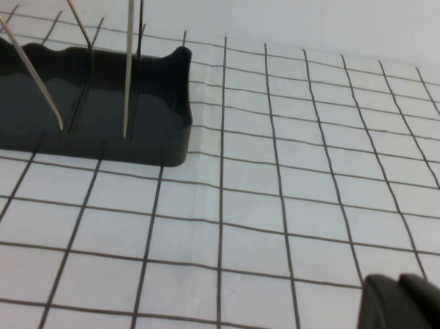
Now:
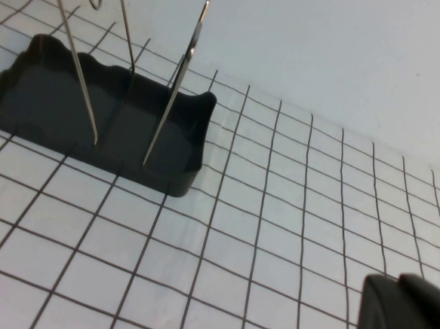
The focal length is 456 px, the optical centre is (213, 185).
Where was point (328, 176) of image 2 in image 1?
[341, 105]
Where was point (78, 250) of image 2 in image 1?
[70, 250]
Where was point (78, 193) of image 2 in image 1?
[58, 188]
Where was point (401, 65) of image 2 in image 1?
out of view
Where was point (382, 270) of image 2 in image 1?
[435, 186]
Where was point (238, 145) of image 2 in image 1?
[230, 98]
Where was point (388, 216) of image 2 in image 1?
[421, 129]
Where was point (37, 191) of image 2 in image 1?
[7, 198]
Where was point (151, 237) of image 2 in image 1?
[155, 215]
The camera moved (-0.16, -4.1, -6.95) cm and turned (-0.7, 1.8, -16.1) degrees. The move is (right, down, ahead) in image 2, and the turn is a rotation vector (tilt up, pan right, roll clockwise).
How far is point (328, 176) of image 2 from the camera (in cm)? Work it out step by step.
In image 1: (341, 105)
Lens distortion: small
With the camera's turn undone = (341, 105) rotated by (0.7, -1.8, 16.1) degrees = (344, 136)
Disparity in y = 136 - 176 = -40 px
Pixels from centre = 136 - 185 = -49 px
Depth = (focal length * move down - pixels from centre * move ahead) / disparity = (456 * (-4.1) - (-49) * (-6.95)) / (-40) = (-1869.6 - 340.55) / (-40) = -2210.15 / (-40) = 55.3 cm
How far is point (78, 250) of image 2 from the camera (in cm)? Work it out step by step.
In image 1: (70, 250)
Lens distortion: small
With the camera's turn undone = (70, 250) rotated by (0.7, -1.8, 16.1) degrees = (43, 200)
Disparity in y = 200 - 250 = -50 px
Pixels from centre = 200 - 185 = 15 px
Depth = (focal length * move down - pixels from centre * move ahead) / disparity = (456 * (-4.1) - 15 * (-6.95)) / (-50) = (-1869.6 - (-104.25)) / (-50) = -1765.35 / (-50) = 35.3 cm
